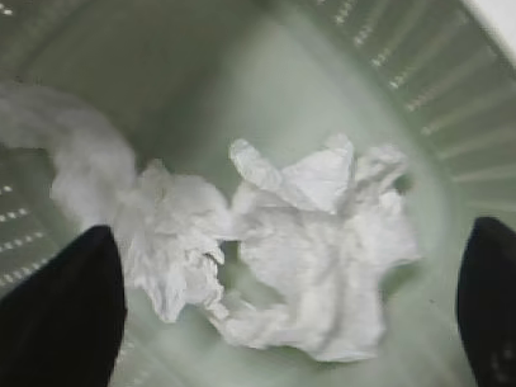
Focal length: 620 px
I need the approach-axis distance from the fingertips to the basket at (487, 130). Roughly 0.131 m
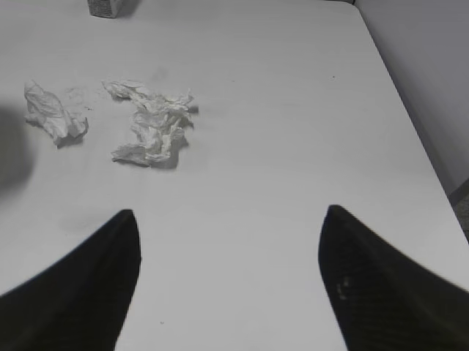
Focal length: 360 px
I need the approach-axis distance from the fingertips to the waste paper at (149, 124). Roughly 0.277 m
